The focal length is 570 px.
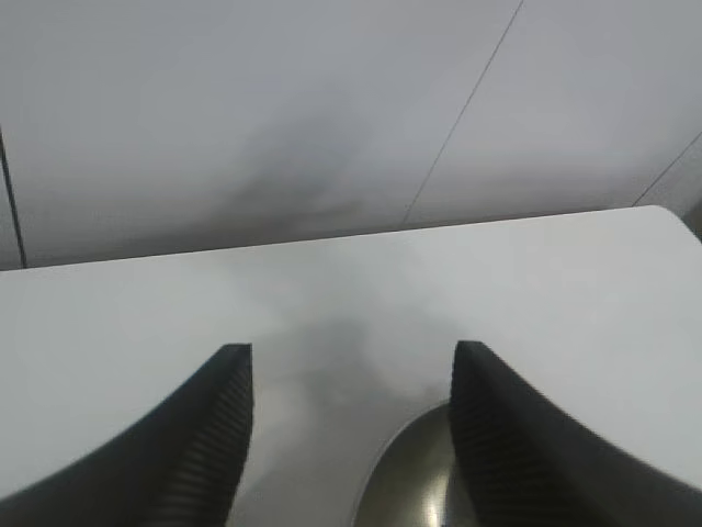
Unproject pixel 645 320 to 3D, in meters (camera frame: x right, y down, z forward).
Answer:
(0.318, 0.082, 0.638)

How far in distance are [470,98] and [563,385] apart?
0.954 feet

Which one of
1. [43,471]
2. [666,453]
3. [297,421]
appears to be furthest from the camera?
[666,453]

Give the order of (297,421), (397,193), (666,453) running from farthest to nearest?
(397,193), (666,453), (297,421)

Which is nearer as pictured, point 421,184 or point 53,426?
point 53,426

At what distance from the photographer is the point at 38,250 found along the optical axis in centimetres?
52.1

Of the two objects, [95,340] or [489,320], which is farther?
[489,320]

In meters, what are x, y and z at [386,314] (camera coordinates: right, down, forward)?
(0.025, 0.062, 0.516)

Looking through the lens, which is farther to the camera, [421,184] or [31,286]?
[421,184]

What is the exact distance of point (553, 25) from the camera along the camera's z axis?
0.528 m

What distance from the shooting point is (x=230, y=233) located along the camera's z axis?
1.983 ft

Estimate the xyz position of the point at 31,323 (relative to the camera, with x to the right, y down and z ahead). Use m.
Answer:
(-0.229, 0.054, 0.401)

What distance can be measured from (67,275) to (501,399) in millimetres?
421

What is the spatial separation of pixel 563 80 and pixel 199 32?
1.240ft

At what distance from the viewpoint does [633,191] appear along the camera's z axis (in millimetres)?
884

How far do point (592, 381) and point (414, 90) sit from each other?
12.87 inches

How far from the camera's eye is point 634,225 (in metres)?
0.739

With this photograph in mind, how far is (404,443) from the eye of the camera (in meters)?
0.392

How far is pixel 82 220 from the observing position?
51.0 cm

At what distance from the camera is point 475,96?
56.7 cm

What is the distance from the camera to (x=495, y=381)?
0.100 meters

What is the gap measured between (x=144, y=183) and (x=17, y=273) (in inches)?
4.92

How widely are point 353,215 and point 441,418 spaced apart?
300 millimetres
